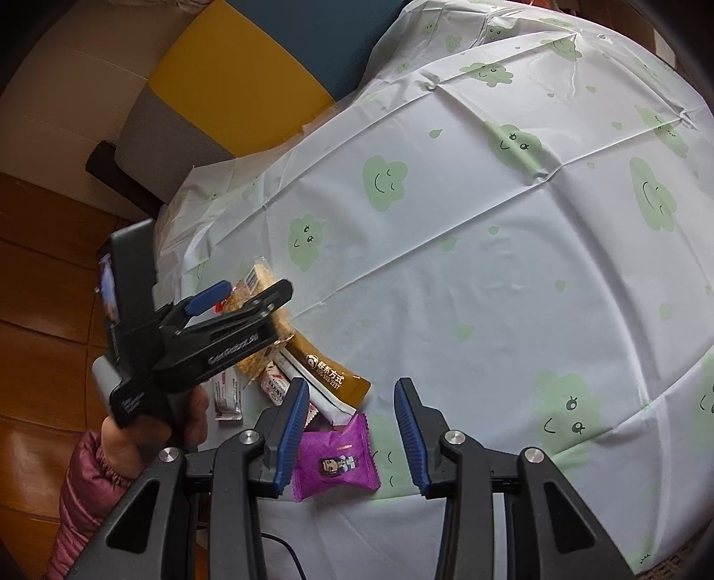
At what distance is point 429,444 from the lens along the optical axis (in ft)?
0.244

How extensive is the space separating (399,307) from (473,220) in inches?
3.30

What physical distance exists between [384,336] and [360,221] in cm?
10.4

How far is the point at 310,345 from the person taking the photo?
8.62 inches

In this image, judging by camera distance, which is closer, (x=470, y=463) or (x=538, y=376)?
(x=470, y=463)

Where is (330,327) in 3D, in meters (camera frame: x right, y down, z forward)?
(-0.016, 0.013, 0.222)

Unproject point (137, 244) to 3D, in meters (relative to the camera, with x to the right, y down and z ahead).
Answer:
(-0.119, -0.037, 0.115)

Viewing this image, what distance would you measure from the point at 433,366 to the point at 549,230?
121 millimetres

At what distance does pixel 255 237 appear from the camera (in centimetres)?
31.6

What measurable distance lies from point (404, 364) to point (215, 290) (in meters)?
0.193

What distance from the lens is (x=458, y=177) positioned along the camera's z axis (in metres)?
0.186

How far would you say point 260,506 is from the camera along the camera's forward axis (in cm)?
21.7

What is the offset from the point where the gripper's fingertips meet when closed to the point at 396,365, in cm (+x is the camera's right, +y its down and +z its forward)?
(3.0, 0.1, 5.4)

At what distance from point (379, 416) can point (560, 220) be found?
0.186 metres

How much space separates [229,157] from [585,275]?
3.206 feet

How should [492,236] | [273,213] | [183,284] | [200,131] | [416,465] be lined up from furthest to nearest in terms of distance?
[200,131] > [183,284] > [273,213] > [492,236] > [416,465]

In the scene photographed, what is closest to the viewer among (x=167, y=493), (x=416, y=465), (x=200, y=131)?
(x=167, y=493)

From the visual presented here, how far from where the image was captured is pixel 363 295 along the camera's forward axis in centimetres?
21.2

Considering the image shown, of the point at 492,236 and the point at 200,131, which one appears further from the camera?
the point at 200,131

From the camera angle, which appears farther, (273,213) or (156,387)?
(273,213)

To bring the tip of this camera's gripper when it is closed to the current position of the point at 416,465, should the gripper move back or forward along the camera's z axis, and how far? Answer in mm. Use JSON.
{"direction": "back", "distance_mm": 56}

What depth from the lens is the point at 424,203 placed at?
0.199 m

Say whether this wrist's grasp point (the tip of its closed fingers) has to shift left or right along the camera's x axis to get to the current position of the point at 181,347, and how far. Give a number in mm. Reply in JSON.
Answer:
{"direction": "left", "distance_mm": 104}

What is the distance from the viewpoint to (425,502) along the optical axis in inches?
5.66

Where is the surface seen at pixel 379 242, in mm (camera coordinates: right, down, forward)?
(23, -56, 215)

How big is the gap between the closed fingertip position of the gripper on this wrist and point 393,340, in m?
0.068

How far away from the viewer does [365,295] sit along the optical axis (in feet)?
0.691
